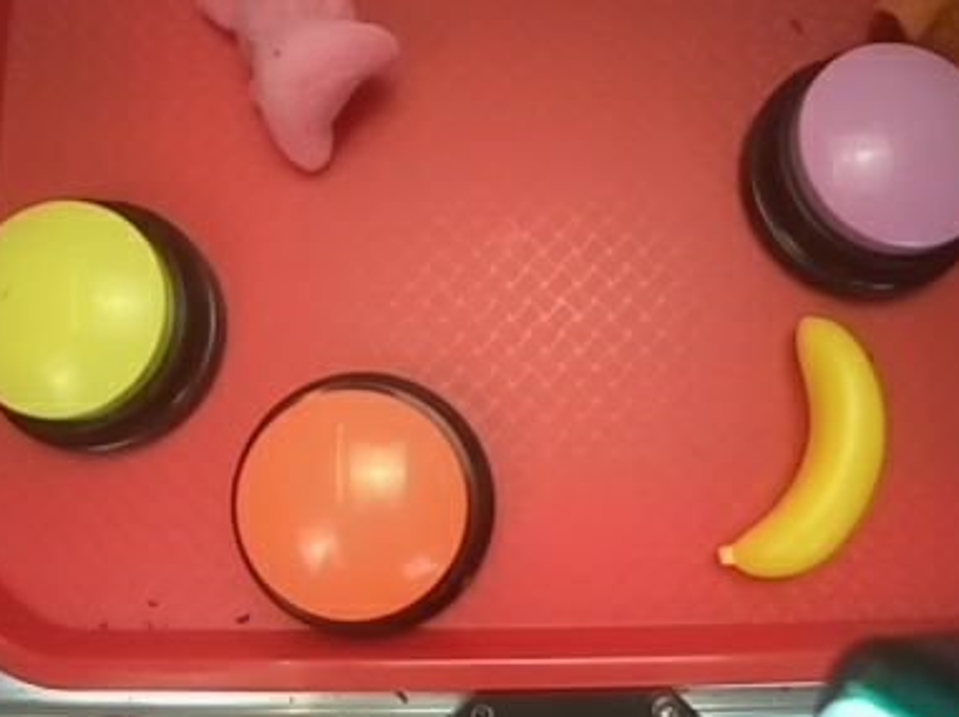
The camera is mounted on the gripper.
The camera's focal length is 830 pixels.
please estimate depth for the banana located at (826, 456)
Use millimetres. Around 272 millimetres
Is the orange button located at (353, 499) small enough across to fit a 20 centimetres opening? Yes
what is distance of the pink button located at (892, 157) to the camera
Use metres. Around 0.261 metres
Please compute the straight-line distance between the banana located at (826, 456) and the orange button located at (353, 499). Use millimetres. Around 154 millimetres
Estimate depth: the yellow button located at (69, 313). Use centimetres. Around 26.0 centimetres
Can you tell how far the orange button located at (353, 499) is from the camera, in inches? Around 10.1 inches
